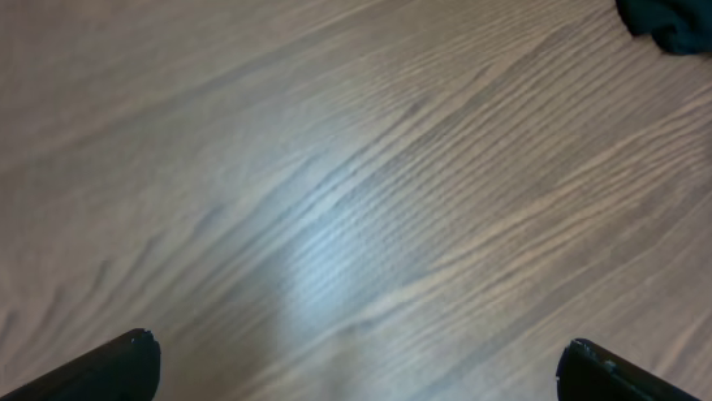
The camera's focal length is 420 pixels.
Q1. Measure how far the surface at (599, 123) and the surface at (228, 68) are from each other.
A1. 32.9 cm

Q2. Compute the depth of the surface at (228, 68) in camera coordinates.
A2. 33.4 cm

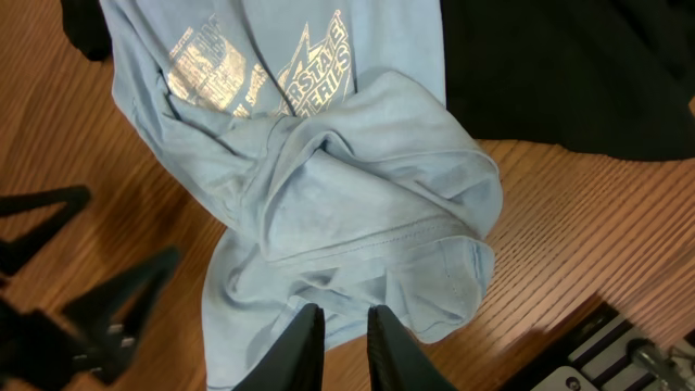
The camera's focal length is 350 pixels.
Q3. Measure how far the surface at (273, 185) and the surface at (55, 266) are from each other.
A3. 27.0 cm

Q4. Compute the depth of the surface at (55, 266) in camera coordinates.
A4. 34.9 cm

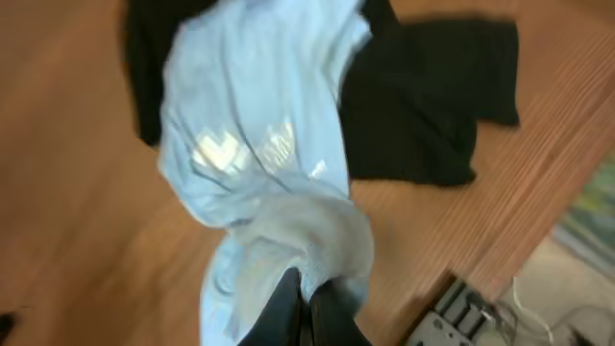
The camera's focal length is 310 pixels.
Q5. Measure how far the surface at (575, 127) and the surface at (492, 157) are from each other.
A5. 11.1 cm

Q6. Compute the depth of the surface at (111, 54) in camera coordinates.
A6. 51.5 cm

